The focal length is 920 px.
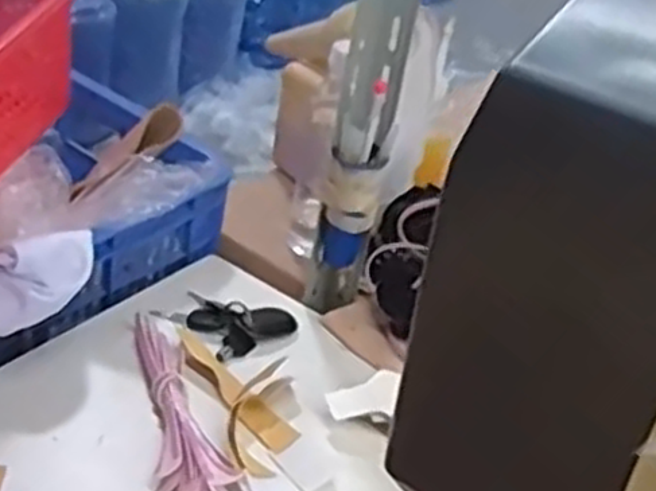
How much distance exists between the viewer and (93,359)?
69.4cm

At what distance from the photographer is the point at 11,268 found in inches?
25.11

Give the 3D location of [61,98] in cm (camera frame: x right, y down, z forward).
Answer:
(-23.1, -12.8, 78.3)

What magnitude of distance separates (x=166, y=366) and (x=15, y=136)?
0.806ft

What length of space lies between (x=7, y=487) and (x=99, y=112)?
510mm

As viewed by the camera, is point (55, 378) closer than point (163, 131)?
Yes

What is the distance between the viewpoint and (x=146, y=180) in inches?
28.58

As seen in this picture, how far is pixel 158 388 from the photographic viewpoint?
25.78 inches

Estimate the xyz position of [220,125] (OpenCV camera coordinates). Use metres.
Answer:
(-0.300, -0.328, 2.543)

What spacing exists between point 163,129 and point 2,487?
1.219 feet

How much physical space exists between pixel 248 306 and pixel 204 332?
2.04 inches

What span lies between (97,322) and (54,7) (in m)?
0.25

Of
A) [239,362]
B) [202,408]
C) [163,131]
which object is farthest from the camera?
[163,131]

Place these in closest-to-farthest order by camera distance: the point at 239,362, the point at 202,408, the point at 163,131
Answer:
the point at 202,408, the point at 239,362, the point at 163,131

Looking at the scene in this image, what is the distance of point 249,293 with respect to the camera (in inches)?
31.43

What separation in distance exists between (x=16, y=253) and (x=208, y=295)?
0.647 ft

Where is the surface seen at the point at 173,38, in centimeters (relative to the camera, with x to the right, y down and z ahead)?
(-42.0, -55.6, 248.4)

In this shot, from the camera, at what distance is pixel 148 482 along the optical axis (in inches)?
23.65

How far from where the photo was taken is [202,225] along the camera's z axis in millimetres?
844

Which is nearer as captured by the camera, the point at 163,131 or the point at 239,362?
the point at 239,362

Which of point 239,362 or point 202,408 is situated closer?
point 202,408

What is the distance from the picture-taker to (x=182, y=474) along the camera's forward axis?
0.59m

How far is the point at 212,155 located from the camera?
806 millimetres
